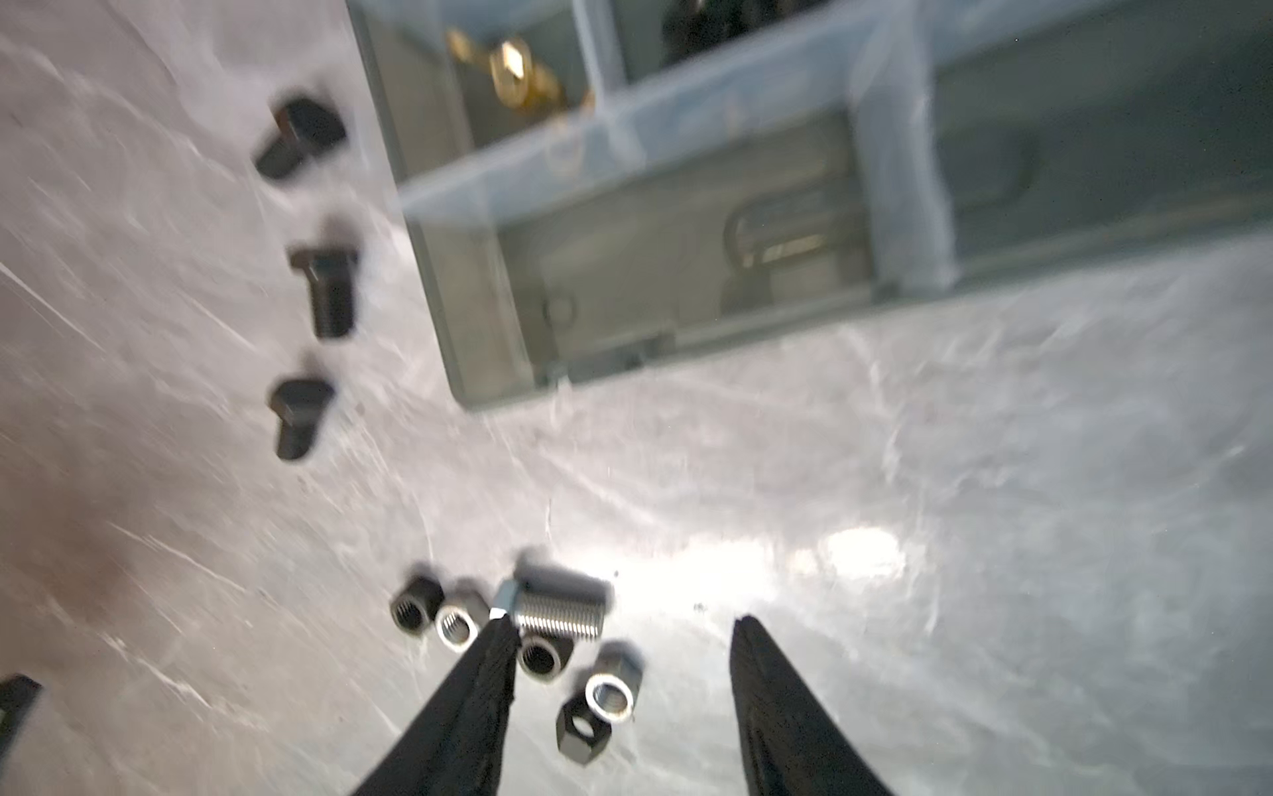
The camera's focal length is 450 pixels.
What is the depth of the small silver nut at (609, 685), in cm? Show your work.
True span ≈ 2.3 cm
Opposite edges: (588, 678), (637, 695)
Span in the image = √((637 − 588)² + (695 − 678)²) = 52 px
Distance from the camera = focal length × true span / span in the image = 450 × 2.3 / 52 = 19.9 cm
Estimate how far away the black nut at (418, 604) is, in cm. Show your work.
True span ≈ 2.9 cm
Opposite edges: (398, 627), (438, 583)
Span in the image = √((438 − 398)² + (627 − 583)²) = 59 px
Distance from the camera = focal length × true span / span in the image = 450 × 2.9 / 59 = 22.1 cm
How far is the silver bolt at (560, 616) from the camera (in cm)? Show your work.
True span ≈ 5.0 cm
Opposite edges: (495, 599), (602, 627)
Span in the image = √((602 − 495)² + (627 − 599)²) = 111 px
Distance from the camera = focal length × true span / span in the image = 450 × 5.0 / 111 = 20.3 cm
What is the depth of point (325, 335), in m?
0.211
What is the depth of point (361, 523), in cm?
24.3
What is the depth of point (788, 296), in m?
0.168
